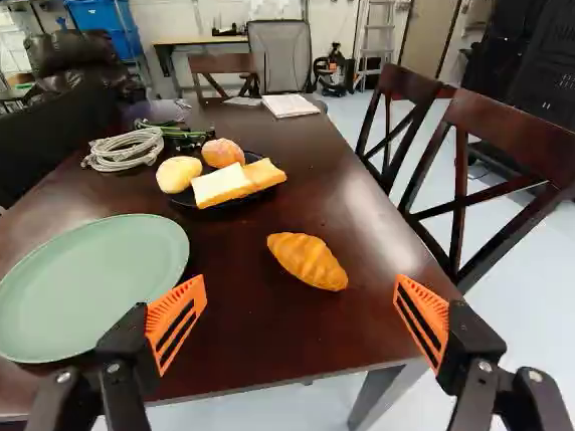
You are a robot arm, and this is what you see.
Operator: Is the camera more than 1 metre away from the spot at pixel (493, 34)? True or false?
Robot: True.
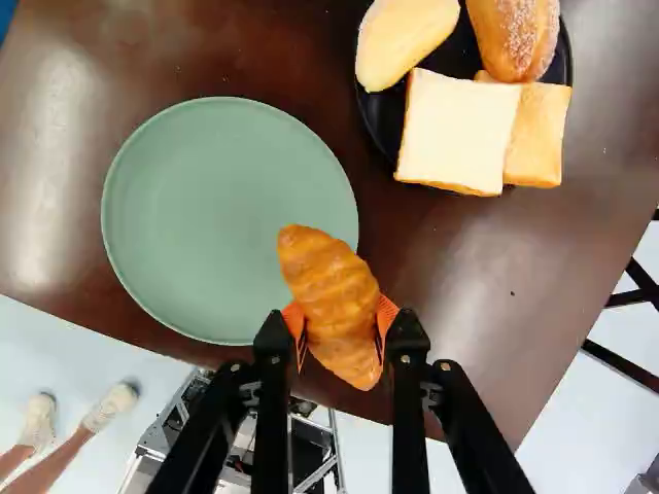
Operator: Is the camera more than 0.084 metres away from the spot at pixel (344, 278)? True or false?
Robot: True.
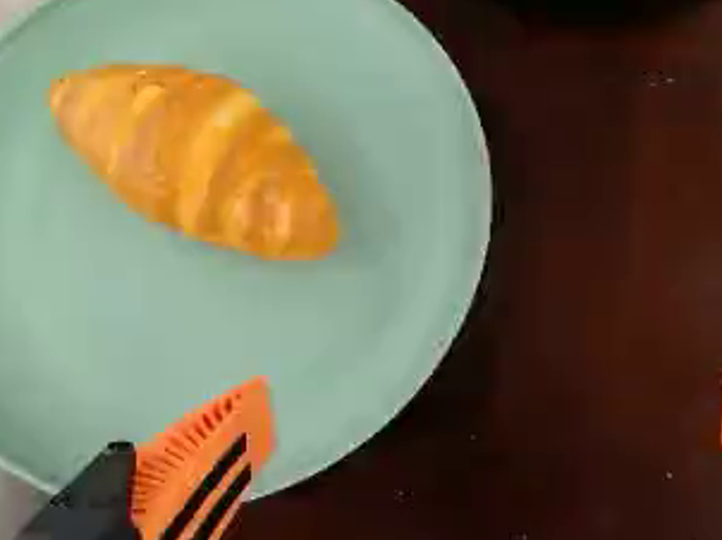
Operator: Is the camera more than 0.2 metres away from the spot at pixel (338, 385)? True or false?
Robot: True.
